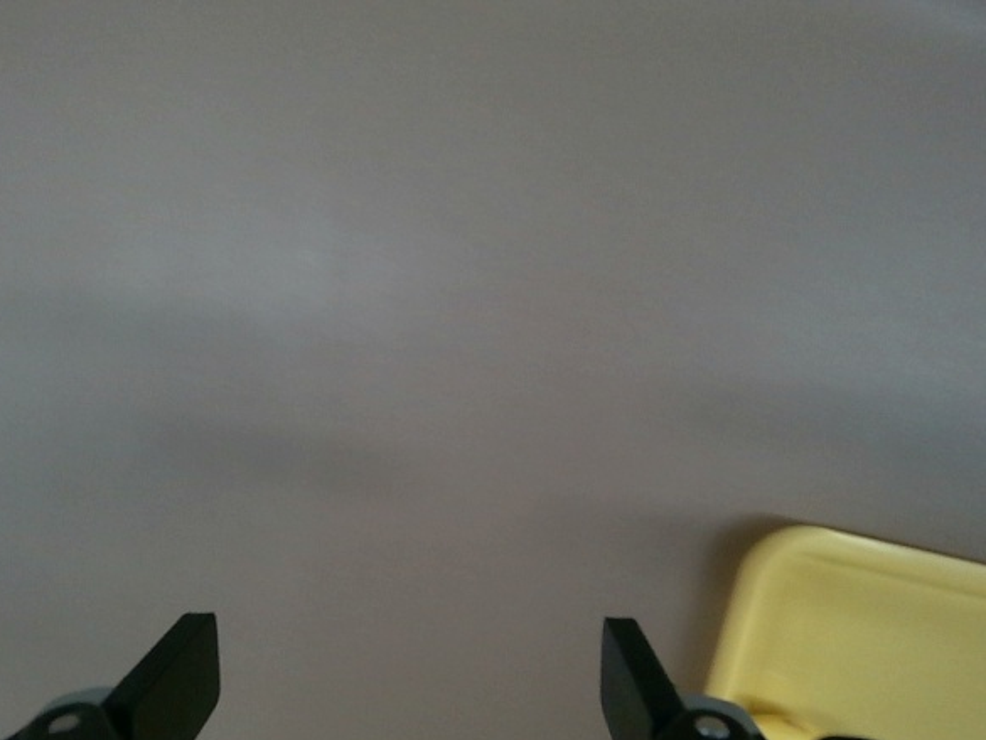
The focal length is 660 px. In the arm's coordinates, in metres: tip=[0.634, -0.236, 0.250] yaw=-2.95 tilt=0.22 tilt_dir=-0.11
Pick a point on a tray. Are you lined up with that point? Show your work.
Tray: pixel (877, 649)
Where the gripper would land: (521, 501)
Offset right in the image ≈ 0.205 m
Offset up in the image ≈ -0.086 m
Image right, in the arm's axes = (cos(yaw), sin(yaw)) = (cos(-2.95), sin(-2.95)) = (-0.982, -0.190)
Image up, in the arm's axes = (-sin(yaw), cos(yaw)) = (0.190, -0.982)
Move = offset right · image right + offset up · image up = 0.205 · (-0.982, -0.190) + (-0.086) · (0.190, -0.982) = (-0.218, 0.046) m
Goal = tip + move = (0.634, -0.236) + (-0.218, 0.046) = (0.416, -0.190) m
Distance to move = √((-0.218)² + 0.046²) = 0.223 m
Lined up (within 0.02 m)? 0.223 ≥ 0.02, so no
